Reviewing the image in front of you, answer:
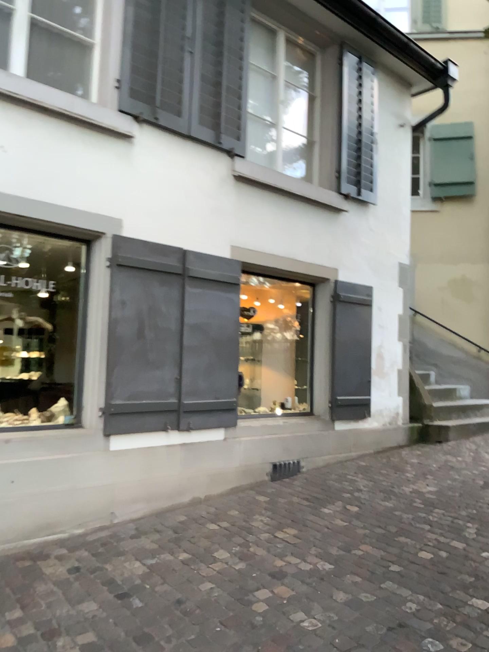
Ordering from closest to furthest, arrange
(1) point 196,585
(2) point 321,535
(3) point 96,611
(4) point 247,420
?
(3) point 96,611 → (1) point 196,585 → (2) point 321,535 → (4) point 247,420

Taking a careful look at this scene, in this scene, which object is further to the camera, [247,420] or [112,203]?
[247,420]

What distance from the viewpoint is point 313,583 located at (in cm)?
301

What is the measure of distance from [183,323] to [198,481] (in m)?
1.29

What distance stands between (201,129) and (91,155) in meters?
1.05

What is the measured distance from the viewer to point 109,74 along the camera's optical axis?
13.3 feet

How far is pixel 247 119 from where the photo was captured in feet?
16.2

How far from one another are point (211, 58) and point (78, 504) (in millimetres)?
3705

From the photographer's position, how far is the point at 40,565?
127 inches

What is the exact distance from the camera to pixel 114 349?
13.0 feet

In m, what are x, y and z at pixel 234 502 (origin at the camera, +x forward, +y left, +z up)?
(4.30, 0.07, -1.44)

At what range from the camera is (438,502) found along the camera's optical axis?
4.31m

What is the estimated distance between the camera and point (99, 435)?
3.86 meters

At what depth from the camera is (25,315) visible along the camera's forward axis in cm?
395

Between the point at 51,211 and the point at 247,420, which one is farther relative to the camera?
the point at 247,420

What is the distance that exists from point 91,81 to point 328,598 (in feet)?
12.6

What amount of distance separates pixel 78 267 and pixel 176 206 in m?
0.92

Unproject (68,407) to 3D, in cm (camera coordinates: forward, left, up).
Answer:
(397, 127, -64)

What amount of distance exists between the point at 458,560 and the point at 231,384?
2.17 metres

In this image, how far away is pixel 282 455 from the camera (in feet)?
16.3

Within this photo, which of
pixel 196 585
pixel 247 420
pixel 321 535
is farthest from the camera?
pixel 247 420

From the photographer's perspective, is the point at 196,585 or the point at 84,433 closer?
the point at 196,585

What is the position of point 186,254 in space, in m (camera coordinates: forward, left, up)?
(4.38, 0.46, 0.52)
